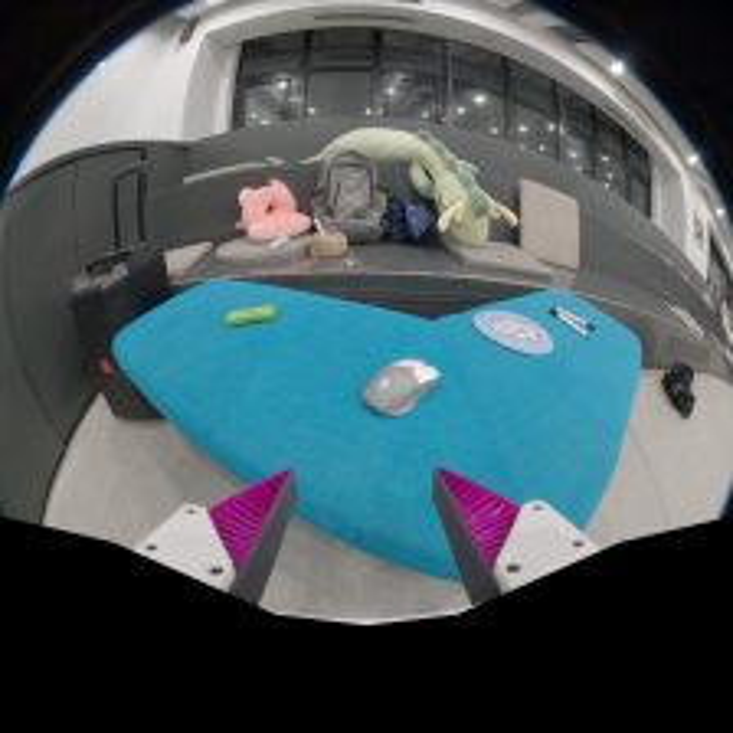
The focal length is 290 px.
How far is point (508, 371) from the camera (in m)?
0.462
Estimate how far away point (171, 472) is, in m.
0.697
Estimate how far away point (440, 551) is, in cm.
23.1
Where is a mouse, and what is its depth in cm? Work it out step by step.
Pixel: (397, 387)
Edge pixels: (384, 371), (418, 401)
Apparent size = sqrt((418 - 384)^2 + (401 - 371)^2) = 45 px
Physical size: about 6.3 cm
Distance from the camera = focal length * physical size / apparent size = 290 * 6.3 / 45 = 40.6 cm
